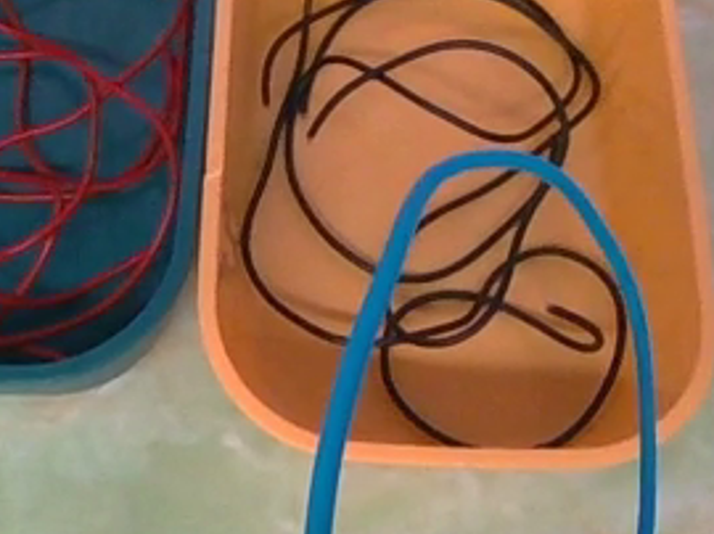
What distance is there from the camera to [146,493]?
1.183 ft

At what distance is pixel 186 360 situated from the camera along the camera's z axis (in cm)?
37.8

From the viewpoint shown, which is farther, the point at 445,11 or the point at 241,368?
the point at 445,11

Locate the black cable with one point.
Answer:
[472,196]

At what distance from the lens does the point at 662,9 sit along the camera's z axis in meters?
0.372

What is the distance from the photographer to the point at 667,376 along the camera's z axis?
0.340 m

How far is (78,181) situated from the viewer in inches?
15.39

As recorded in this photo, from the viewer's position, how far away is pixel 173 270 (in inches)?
12.63

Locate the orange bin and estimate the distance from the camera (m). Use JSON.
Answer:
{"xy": [686, 239], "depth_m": 0.345}

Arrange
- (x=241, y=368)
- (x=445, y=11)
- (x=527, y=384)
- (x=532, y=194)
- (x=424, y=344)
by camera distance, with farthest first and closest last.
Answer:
(x=445, y=11) > (x=532, y=194) > (x=527, y=384) > (x=424, y=344) > (x=241, y=368)

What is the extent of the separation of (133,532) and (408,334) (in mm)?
117

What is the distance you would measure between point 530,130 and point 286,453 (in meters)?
0.159

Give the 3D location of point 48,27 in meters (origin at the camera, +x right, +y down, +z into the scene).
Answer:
(-0.128, -0.100, 0.417)

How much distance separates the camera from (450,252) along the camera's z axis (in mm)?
398

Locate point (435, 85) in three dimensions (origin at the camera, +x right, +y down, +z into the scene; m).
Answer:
(0.031, -0.075, 0.424)

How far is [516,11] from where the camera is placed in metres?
0.439

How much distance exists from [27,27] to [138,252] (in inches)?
4.46

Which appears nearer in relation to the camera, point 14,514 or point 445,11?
point 14,514

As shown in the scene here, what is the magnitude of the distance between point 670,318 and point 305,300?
0.421 feet
